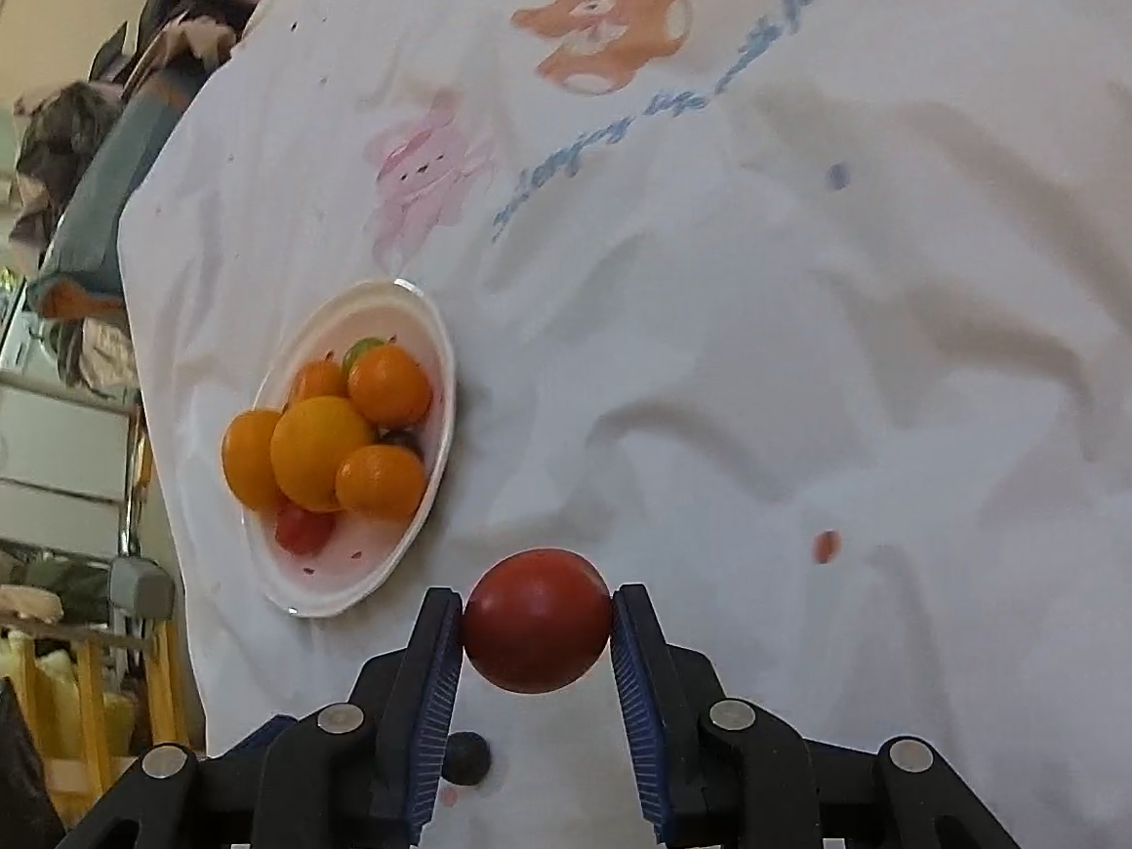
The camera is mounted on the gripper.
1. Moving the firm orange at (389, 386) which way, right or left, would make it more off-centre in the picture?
left
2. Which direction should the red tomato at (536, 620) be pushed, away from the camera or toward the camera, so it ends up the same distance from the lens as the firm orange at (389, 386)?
away from the camera
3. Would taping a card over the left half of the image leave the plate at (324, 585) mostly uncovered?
no
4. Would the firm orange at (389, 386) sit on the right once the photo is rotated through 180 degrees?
yes
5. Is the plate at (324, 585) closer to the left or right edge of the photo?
left
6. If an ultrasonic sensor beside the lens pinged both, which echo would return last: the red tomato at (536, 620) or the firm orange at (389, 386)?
the firm orange
